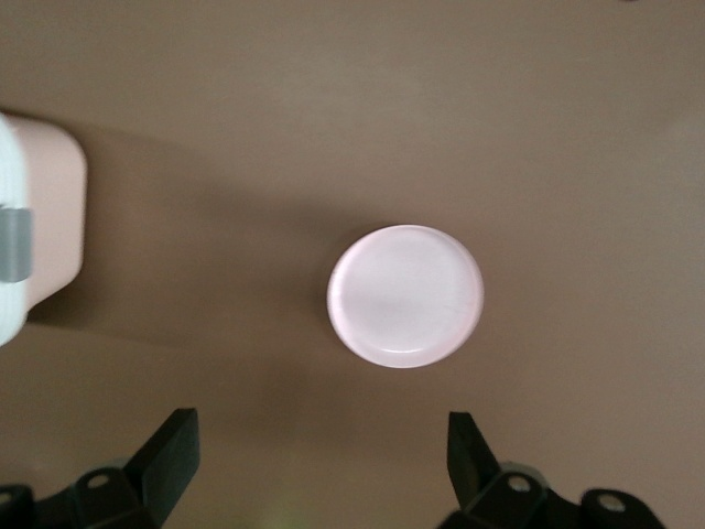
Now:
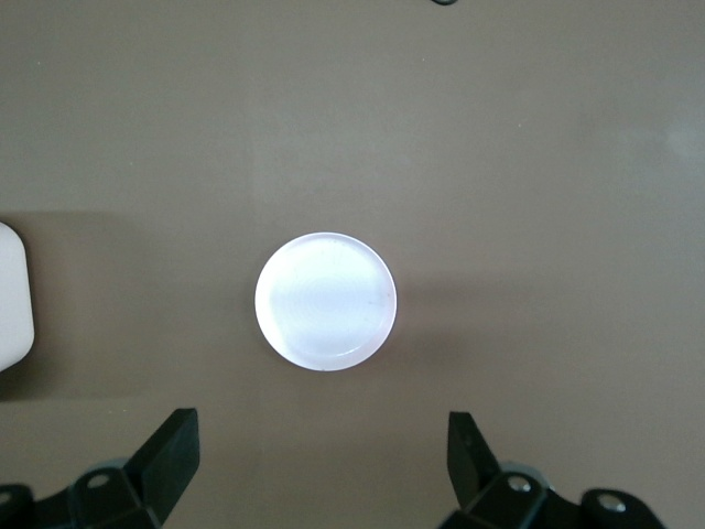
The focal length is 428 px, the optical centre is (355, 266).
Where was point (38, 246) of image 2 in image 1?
[102, 169]
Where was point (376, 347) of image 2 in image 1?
[440, 354]
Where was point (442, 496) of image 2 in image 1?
hidden
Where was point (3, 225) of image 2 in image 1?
[71, 138]
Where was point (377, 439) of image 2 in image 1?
[414, 437]
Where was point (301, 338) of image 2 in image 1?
[365, 327]
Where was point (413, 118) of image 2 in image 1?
[550, 124]
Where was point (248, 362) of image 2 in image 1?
[305, 338]
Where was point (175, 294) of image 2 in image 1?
[244, 253]
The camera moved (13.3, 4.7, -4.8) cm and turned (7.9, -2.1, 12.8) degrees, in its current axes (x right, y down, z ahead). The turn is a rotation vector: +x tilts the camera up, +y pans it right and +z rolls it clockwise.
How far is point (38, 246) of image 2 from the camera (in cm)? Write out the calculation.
Match in image 1: (102, 169)
Lens distortion: small
With the camera's turn undone = (102, 169) rotated by (-7.9, 2.1, -12.8) degrees = (117, 285)
Shift in x = 117 - 38 = 79 px
Pixels from centre = 117 - 355 = -238 px
Depth = (focal length · move right - pixels from centre · move ahead) / shift = (428 · 13.3 - (-238) · (-4.8)) / 79 = (5692.4 - 1142.4) / 79 = 4550 / 79 = 57.6 cm
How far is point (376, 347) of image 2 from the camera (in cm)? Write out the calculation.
Match in image 1: (440, 354)
Lens distortion: small
With the camera's turn undone = (440, 354) rotated by (-7.9, 2.1, -12.8) degrees = (485, 394)
Shift in x = 485 - 376 = 109 px
Pixels from centre = 485 - 355 = 130 px
Depth = (focal length · move right - pixels from centre · move ahead) / shift = (428 · 13.3 - 130 · (-4.8)) / 109 = (5692.4 - (-624)) / 109 = 6316.4 / 109 = 57.9 cm
